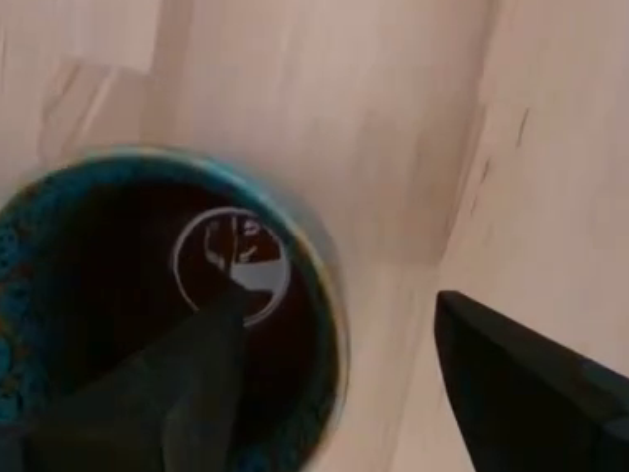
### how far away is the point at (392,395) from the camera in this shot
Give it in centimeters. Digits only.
24.4

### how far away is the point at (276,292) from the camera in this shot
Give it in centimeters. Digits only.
23.4

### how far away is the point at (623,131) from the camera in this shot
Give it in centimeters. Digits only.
22.1

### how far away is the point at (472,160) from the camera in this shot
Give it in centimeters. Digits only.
22.6

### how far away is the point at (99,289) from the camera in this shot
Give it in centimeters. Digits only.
18.9

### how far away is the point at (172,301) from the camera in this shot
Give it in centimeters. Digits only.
23.2

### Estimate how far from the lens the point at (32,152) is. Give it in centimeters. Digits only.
23.6

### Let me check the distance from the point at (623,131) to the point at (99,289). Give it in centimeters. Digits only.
21.5

